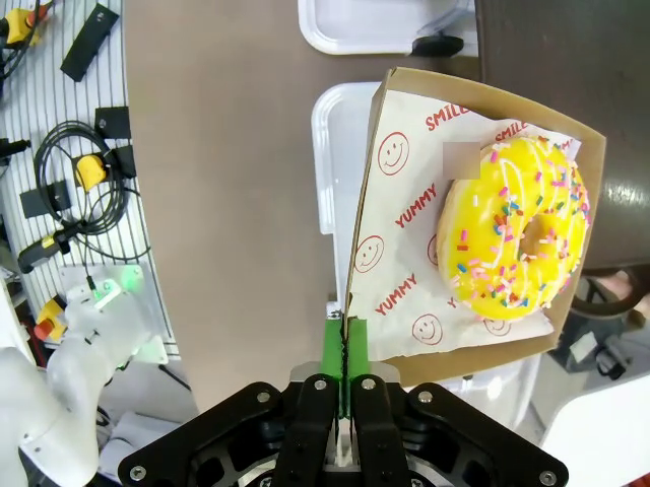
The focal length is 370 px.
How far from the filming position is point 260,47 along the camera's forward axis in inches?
15.71

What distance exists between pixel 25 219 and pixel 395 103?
0.858 metres

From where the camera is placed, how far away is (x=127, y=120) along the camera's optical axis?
1.812 ft

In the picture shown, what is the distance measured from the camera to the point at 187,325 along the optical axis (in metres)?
0.540

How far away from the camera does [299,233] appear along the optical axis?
1.582 ft

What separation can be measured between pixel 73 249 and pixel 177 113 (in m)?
0.436

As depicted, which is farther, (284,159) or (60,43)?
(60,43)

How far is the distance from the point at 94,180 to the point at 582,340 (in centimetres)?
153.9

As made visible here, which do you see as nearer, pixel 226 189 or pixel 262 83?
pixel 262 83

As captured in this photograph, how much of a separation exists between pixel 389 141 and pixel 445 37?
278 millimetres

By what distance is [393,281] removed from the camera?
0.160m

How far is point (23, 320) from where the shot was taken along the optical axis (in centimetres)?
78.8

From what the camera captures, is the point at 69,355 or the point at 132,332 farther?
the point at 132,332

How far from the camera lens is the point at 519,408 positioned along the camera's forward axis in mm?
396

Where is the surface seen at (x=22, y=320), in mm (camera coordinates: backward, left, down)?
(-788, 873, 199)

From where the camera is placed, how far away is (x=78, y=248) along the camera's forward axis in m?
0.646

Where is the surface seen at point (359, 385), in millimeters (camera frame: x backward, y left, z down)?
(-103, -10, 39)

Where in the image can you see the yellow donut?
(518, 228)
